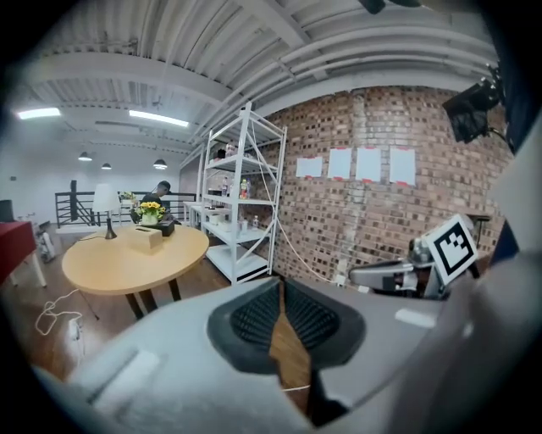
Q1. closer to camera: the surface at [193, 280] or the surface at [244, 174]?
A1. surface at [193, 280]

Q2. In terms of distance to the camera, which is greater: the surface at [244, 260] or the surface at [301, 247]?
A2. surface at [244, 260]

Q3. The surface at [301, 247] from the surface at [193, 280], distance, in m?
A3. 1.28

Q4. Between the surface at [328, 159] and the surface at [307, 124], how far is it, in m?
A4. 0.49

